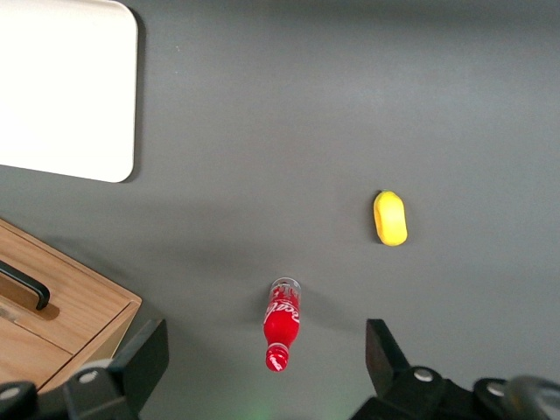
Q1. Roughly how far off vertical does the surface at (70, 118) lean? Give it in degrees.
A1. 90°

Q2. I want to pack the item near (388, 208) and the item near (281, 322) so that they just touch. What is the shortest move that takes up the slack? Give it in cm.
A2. 15.7 cm

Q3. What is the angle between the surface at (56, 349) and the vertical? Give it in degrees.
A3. 0°

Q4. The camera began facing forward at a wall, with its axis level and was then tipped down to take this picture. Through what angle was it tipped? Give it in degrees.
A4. 75°

